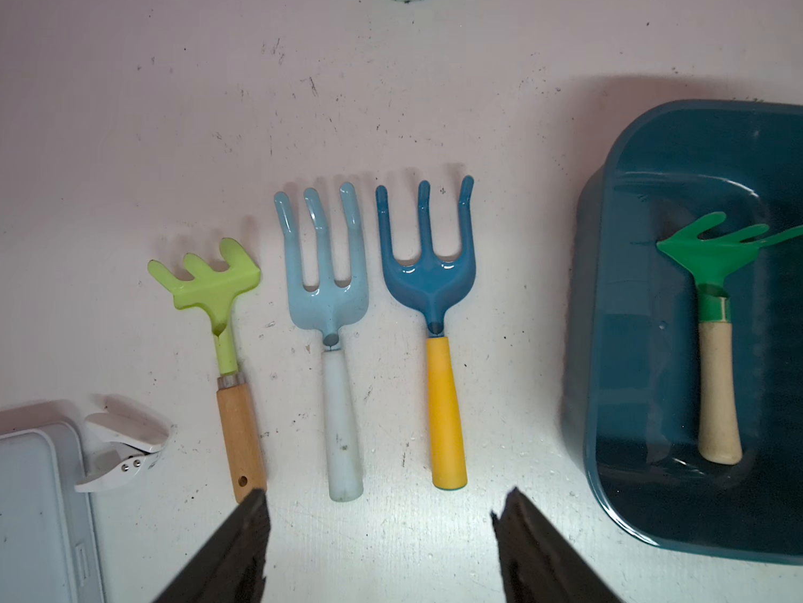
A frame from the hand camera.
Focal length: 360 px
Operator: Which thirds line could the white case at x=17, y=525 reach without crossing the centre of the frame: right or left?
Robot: Left
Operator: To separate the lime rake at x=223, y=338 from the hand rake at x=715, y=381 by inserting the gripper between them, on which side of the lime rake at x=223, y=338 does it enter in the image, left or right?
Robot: Right
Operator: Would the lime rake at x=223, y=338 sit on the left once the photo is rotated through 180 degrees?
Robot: No
